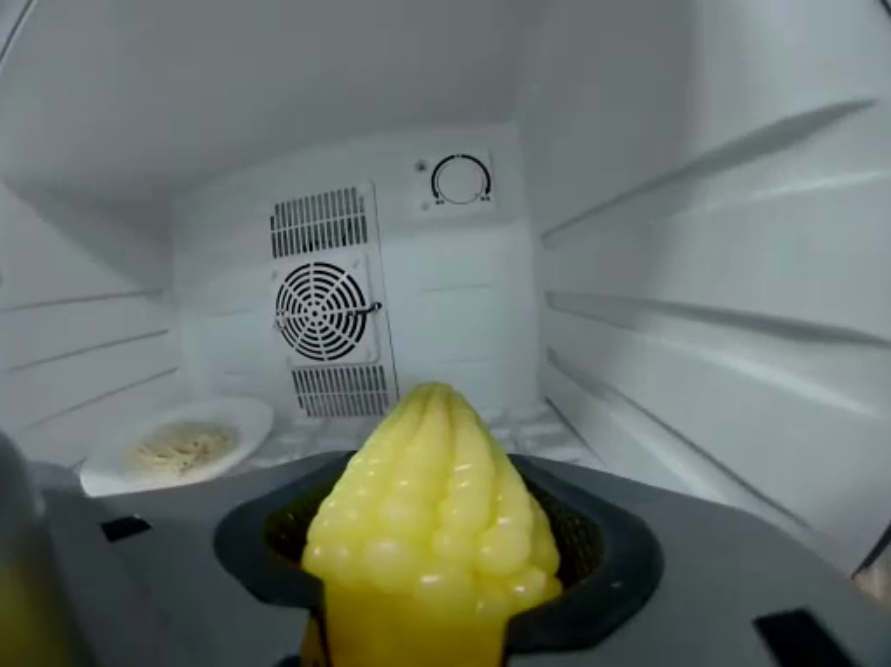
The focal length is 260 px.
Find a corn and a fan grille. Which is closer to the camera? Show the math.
Corn: at (428, 542), depth ≈ 5.9 cm
Fan grille: at (320, 302), depth ≈ 20.1 cm
Comparison: 5.9 < 20.1
Answer: corn
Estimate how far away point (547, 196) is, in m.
0.146
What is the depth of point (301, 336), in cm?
20.8
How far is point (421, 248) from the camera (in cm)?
19.5
